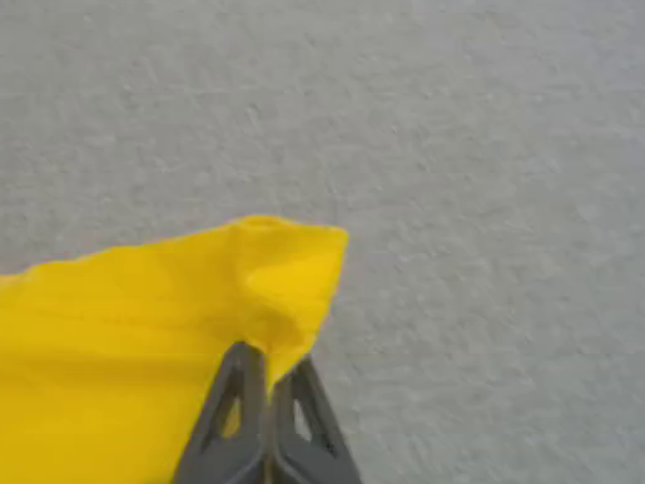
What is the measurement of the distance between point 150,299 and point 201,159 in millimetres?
58

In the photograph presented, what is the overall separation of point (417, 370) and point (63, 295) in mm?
82

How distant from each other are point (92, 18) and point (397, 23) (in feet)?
0.355

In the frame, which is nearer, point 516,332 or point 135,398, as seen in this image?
point 135,398

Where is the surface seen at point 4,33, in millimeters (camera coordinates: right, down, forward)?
(-112, -74, 212)

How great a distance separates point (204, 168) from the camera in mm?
175

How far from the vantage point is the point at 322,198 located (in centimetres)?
17.2

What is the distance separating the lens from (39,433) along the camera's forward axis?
0.115 m

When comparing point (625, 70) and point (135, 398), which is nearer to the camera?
point (135, 398)

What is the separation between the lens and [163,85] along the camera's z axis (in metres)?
0.196

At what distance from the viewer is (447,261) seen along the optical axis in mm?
164

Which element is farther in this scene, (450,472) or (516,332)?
(516,332)

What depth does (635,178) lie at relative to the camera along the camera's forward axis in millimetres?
191

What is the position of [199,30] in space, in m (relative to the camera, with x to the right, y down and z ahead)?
(-0.043, -0.073, 0.217)

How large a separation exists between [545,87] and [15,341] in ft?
0.579

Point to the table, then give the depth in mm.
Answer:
[570,230], 176 mm

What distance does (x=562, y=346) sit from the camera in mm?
153

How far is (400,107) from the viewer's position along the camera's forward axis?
7.80 inches
